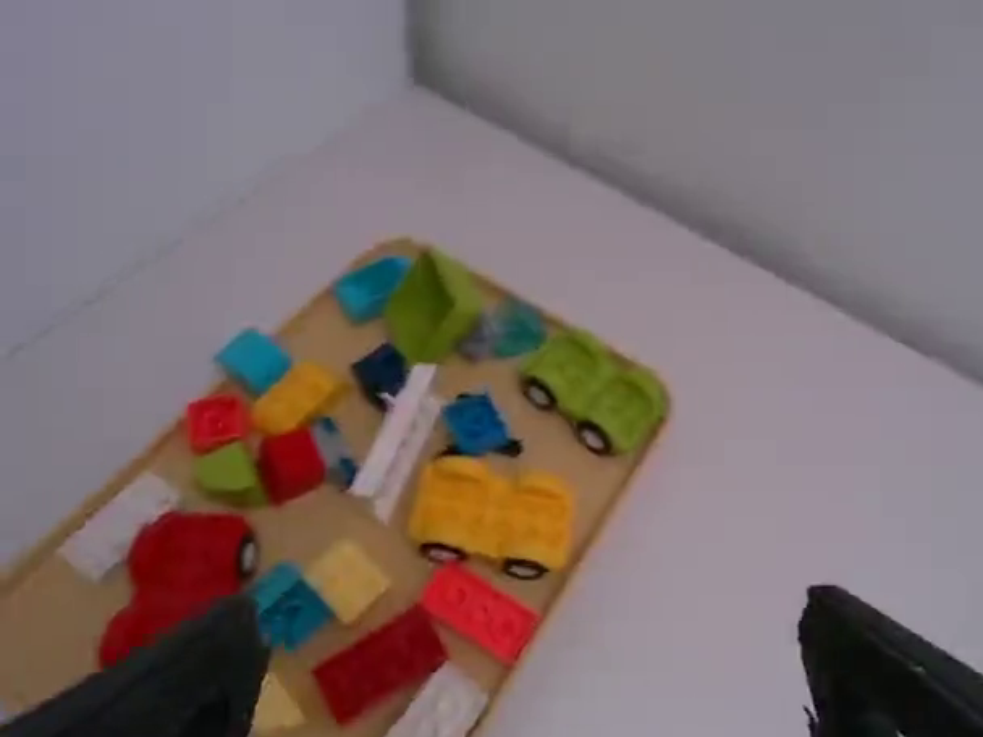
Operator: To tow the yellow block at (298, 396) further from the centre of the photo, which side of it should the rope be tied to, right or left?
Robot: left
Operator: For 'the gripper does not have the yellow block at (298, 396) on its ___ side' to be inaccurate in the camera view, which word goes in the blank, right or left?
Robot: left
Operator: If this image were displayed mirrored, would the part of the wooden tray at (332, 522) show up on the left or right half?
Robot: right
